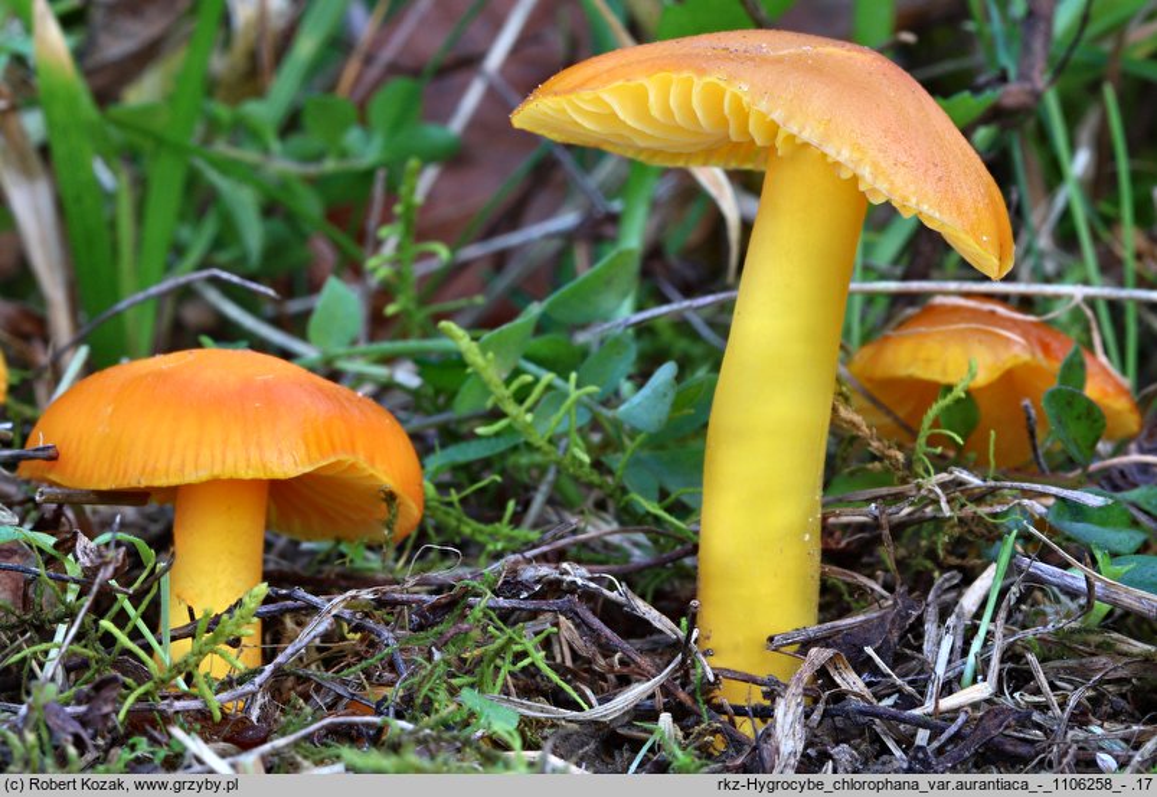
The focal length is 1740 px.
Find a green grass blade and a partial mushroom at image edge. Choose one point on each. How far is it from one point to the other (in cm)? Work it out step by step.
Green grass blade: pixel (1126, 224), depth ~ 23.0 cm
Partial mushroom at image edge: pixel (994, 381), depth ~ 20.3 cm
Difference across the image ~ 3.2 cm
Depth difference = 23.0 - 20.3 = 2.7 cm
Total distance = sqrt(difference across the image**2 + depth difference**2) = sqrt(3.2**2 + 2.7**2) = 4.2 cm
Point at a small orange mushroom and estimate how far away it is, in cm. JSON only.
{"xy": [232, 464], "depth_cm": 15.4}
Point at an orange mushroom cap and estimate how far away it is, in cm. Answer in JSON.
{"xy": [783, 113], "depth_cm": 14.7}
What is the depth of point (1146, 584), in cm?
16.4
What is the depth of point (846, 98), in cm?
14.8
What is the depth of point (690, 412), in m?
0.188
